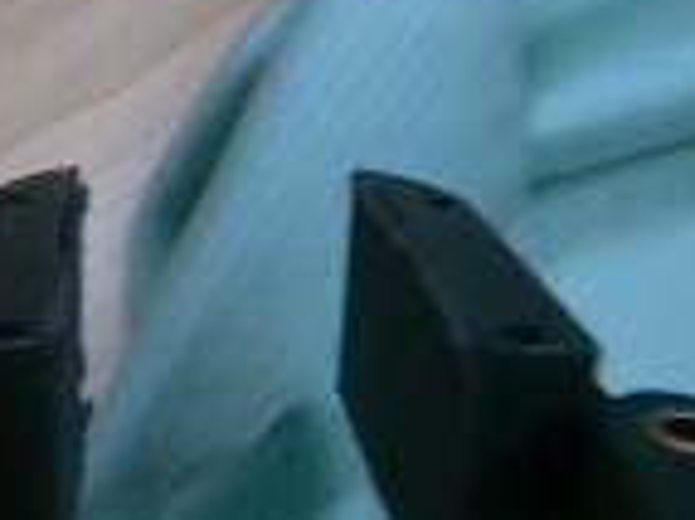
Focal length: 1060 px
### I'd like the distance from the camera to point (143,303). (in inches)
6.4in

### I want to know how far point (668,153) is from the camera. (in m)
0.196m

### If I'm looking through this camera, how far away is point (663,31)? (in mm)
195mm

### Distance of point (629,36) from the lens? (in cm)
19.4cm

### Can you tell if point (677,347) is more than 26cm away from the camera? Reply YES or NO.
NO

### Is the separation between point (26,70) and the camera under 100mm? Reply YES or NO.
NO

